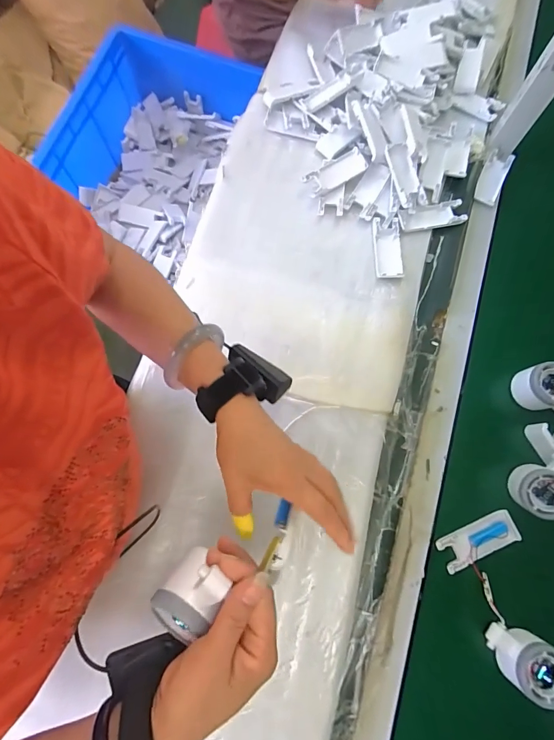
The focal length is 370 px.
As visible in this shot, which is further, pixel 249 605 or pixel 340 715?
pixel 340 715

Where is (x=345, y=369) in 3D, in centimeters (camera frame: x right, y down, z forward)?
(9.7, 0.0, 52.0)

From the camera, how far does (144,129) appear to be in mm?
870

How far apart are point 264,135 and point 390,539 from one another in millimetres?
655

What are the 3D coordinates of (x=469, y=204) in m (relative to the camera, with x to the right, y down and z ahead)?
(0.318, -0.273, 0.612)

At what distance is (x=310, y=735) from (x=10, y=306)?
528mm

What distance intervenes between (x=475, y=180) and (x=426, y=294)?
0.244 metres

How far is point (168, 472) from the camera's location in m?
0.476

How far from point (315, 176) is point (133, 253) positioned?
370 mm

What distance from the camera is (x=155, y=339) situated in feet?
1.131

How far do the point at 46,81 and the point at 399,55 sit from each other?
1.324m

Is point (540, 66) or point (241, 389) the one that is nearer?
point (241, 389)

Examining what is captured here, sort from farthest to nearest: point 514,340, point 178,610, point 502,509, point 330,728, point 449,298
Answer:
point 514,340, point 449,298, point 502,509, point 330,728, point 178,610

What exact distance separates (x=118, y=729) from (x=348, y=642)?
28.2 centimetres

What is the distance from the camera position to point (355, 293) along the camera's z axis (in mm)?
555

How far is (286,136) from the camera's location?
2.077 feet

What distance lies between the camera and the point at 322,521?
316 millimetres

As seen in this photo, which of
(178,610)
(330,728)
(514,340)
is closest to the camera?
(178,610)

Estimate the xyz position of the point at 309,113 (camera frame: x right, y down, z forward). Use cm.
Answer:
(5.5, -43.7, 63.1)

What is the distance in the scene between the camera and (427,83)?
25.15 inches

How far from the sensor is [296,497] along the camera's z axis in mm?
320

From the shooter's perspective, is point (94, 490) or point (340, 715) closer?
point (94, 490)

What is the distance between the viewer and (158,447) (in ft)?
1.568
